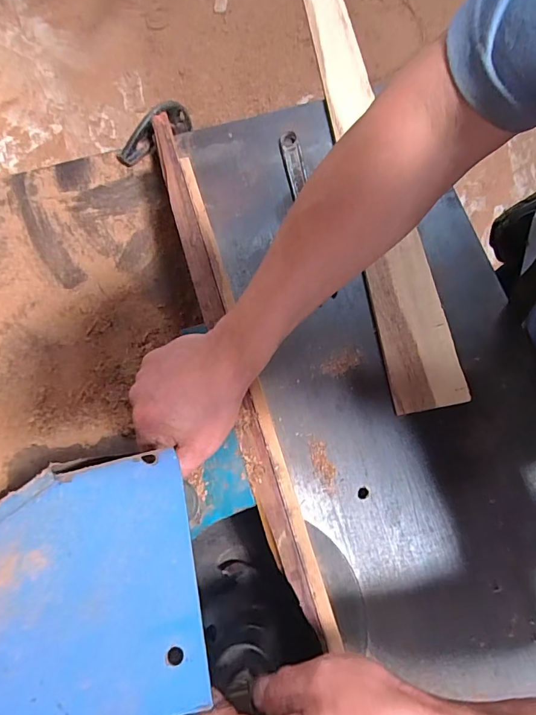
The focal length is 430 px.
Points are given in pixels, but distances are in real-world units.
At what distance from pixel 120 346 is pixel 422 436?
355 mm

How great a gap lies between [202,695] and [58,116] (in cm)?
181.6

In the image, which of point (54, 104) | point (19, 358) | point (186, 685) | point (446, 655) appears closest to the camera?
point (186, 685)

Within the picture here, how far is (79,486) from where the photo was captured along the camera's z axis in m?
0.300

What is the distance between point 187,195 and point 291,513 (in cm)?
32.5

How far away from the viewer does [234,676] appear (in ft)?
1.042

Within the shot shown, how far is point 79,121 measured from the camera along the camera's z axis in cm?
153.9

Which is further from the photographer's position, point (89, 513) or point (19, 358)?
point (19, 358)

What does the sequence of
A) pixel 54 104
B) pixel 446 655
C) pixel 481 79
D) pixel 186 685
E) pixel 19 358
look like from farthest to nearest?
pixel 54 104 → pixel 19 358 → pixel 446 655 → pixel 186 685 → pixel 481 79

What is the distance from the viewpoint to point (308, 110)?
575 mm

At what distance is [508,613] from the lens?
0.421 meters

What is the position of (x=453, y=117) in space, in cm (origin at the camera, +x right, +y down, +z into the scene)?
(11.6, -15.1, 25.7)

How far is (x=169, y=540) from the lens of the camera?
292mm

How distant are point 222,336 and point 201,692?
225 mm

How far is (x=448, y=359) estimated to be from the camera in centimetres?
47.8

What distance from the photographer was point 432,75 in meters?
0.250

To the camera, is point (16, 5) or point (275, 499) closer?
point (275, 499)

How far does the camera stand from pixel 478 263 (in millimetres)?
514

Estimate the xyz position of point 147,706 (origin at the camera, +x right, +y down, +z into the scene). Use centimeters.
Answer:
(-7.1, 20.5, 27.5)

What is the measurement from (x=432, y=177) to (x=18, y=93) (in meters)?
1.822

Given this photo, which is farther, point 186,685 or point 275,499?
point 275,499

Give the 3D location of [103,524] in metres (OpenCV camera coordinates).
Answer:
(-0.107, 0.108, 0.296)

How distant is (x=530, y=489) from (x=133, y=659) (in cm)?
39.5
